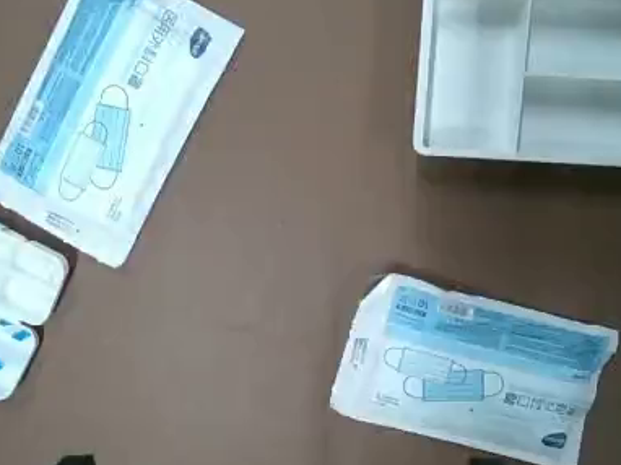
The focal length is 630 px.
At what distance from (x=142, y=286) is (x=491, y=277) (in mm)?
327

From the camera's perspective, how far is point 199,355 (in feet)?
1.966

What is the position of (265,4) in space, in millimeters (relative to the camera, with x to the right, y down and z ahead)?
(-39, -200, 564)

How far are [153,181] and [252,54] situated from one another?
0.144 metres

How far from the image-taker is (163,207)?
58.5cm

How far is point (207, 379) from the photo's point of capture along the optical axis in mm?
602

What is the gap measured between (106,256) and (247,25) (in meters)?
0.246

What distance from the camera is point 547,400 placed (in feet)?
1.902

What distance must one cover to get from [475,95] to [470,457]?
0.342m

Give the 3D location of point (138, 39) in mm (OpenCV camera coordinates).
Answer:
(-150, -169, 563)

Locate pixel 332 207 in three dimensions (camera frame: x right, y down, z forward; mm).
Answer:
(20, -23, 580)

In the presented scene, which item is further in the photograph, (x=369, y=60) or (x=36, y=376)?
(x=36, y=376)

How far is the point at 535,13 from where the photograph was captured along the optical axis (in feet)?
1.819

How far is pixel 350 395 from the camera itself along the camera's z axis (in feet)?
1.941

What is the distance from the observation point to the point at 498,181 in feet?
1.879

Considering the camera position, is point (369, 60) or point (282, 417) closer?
point (369, 60)

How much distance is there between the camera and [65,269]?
0.585 metres

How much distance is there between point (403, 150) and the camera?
57.3 centimetres

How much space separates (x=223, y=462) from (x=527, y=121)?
431mm

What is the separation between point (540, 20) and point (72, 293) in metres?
0.493
